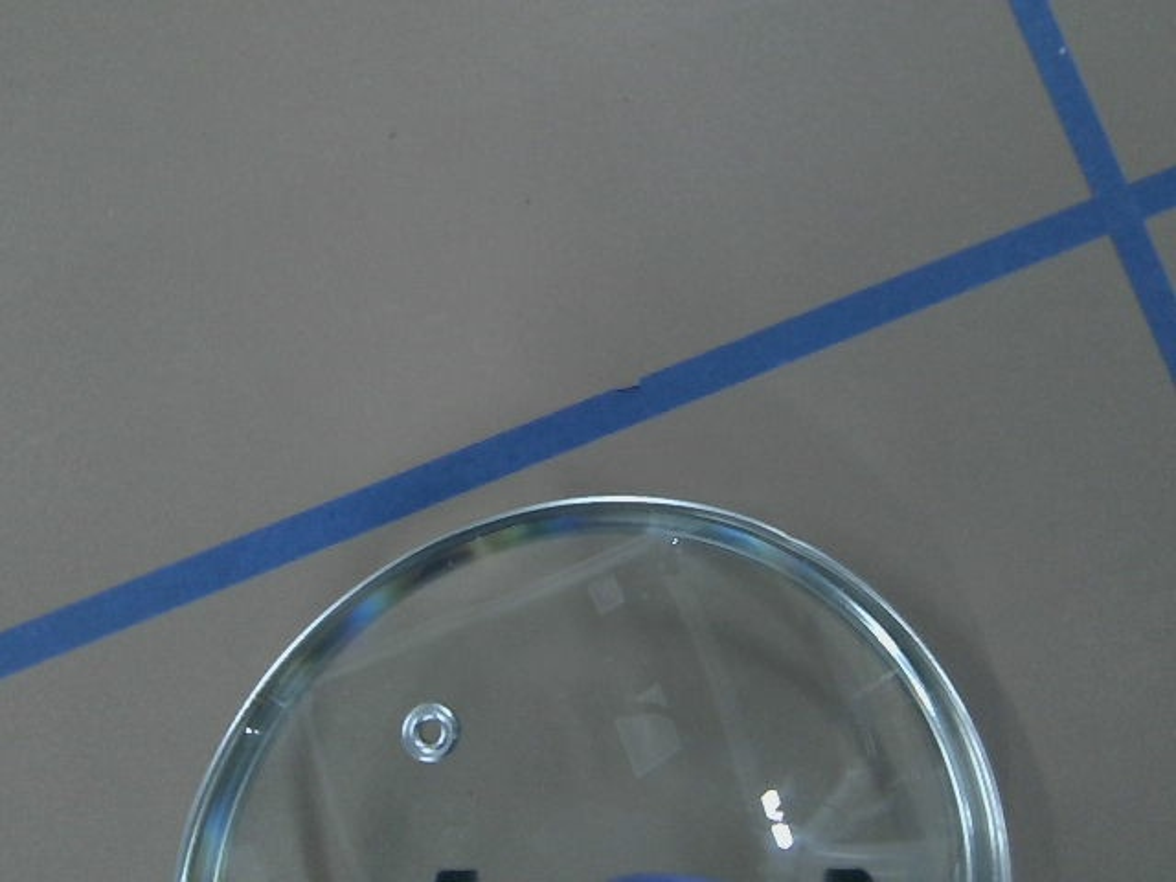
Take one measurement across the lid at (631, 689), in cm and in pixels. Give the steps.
Real size ~ 16.3 cm
Edge pixels: (256, 689), (952, 689)
Size in pixels = 952 - 256 = 696 px
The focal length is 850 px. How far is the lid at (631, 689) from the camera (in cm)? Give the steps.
Depth = focal length * real size / size in pixels = 850 * 16.3 / 696 = 19.9 cm
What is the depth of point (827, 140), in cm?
21.6
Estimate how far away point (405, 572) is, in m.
0.200
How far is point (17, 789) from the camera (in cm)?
19.8
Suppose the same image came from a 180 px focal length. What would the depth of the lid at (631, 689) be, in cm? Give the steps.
Depth = focal length * real size / size in pixels = 180 * 16.3 / 696 = 4.2 cm
